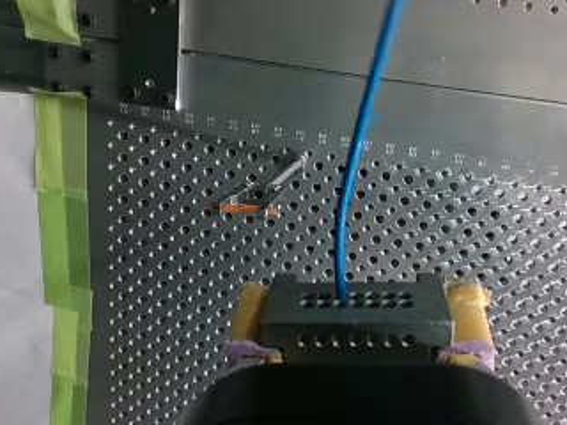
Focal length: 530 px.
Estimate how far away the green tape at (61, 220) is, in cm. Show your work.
Physical span: about 4.8 cm
Edge pixels: (43, 257), (89, 255)
Span in the image = sqrt((89 - 43)^2 + (257 - 255)^2) = 46 px
Depth = focal length * physical span / span in the image = 530 * 4.8 / 46 = 55.3 cm
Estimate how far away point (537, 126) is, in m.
0.444
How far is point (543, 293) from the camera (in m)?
0.486
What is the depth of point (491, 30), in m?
0.426
